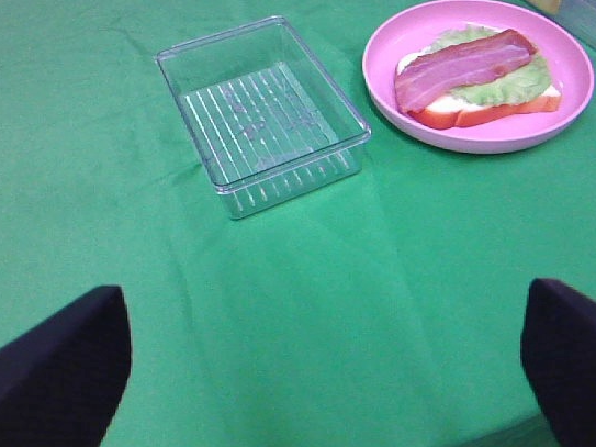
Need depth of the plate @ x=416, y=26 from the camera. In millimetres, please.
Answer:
About 575 mm
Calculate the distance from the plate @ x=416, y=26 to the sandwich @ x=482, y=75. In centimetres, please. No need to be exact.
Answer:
About 11 cm
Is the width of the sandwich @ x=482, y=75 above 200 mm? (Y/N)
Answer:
N
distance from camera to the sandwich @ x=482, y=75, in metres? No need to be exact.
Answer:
About 0.50 m
